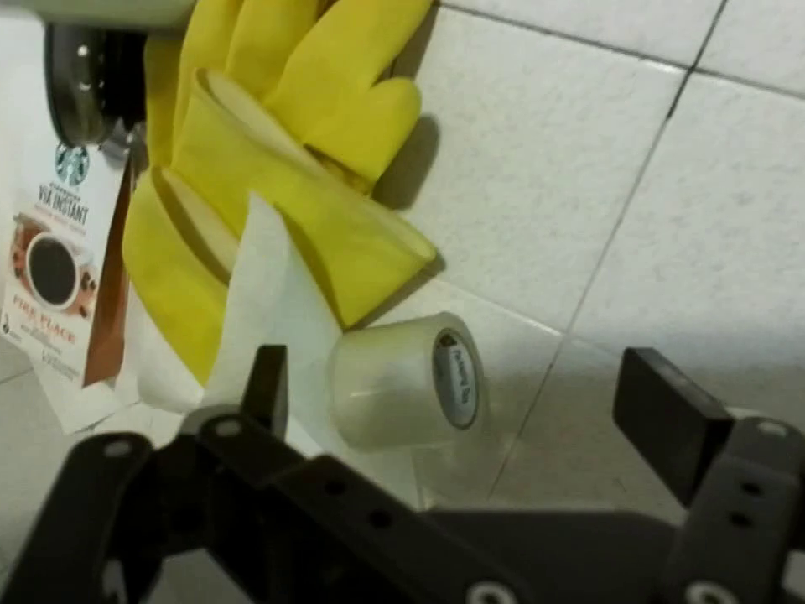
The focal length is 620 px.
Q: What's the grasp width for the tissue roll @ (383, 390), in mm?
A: 70 mm.
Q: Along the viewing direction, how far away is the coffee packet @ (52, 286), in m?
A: 0.391 m.
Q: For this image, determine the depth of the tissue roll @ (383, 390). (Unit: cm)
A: 24.7 cm.
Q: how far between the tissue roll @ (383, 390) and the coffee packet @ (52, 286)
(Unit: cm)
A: 25.0 cm.
